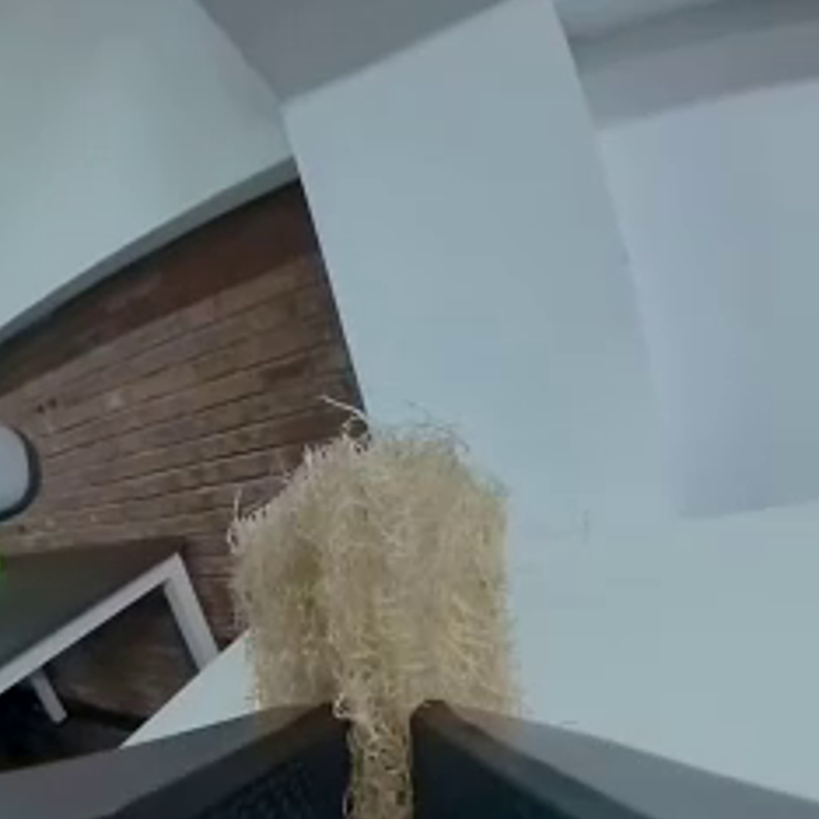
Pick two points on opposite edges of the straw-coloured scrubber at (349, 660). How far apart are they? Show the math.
Actual size ≈ 5.8 cm
Endpoints: (256, 665), (511, 652)
Size in the image = √((511 - 256)² + (665 - 652)²) = 255 px
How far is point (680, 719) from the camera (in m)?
0.350
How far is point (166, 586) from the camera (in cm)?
123.2
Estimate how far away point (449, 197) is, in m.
0.642
